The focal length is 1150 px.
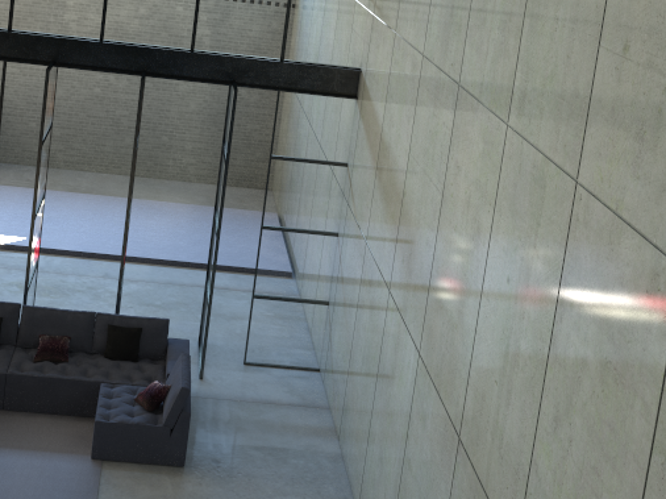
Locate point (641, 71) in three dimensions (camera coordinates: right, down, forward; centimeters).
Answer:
(154, -89, 584)

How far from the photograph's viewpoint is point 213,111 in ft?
71.3

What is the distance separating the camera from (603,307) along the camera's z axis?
20.4 ft

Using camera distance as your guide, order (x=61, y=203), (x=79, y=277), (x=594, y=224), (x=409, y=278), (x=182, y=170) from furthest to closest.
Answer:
1. (x=182, y=170)
2. (x=61, y=203)
3. (x=79, y=277)
4. (x=409, y=278)
5. (x=594, y=224)

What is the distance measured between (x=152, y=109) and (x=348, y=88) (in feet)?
28.0

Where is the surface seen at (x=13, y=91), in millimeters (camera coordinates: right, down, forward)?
(-5952, -2883, 21113)

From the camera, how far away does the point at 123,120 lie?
21559mm

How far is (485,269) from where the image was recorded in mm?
8292

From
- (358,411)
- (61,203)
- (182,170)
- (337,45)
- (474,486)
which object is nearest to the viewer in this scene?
(474,486)

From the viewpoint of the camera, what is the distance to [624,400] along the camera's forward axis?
591 cm

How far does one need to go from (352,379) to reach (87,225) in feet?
23.9

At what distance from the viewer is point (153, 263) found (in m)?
17.7

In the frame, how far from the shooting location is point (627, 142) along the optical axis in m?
5.98

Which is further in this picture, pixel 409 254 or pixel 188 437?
pixel 188 437

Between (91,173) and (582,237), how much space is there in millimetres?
16395

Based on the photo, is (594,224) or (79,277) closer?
(594,224)

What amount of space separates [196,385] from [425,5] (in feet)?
18.7

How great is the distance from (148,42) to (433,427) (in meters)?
6.19

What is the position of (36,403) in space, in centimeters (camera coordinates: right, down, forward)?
(-320, 164, 1279)

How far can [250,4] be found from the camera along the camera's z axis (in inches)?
526

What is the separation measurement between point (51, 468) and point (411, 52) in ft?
17.7

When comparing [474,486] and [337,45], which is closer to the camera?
[474,486]

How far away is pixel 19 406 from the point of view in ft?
41.9
